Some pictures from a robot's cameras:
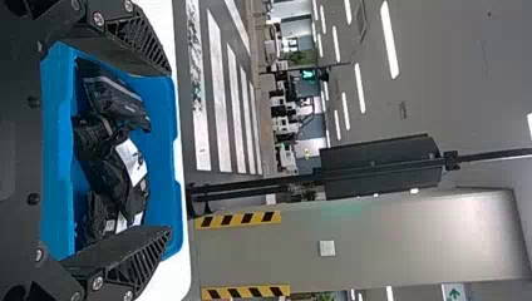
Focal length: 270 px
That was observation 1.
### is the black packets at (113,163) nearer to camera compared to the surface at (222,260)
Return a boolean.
true

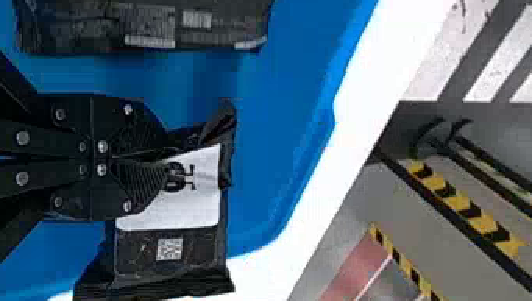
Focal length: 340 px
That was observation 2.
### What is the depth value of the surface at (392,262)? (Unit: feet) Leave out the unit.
12

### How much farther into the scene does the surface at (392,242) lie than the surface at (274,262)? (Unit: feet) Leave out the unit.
7

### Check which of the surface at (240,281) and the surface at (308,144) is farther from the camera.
surface at (240,281)

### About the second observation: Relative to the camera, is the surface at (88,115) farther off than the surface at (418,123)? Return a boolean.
false

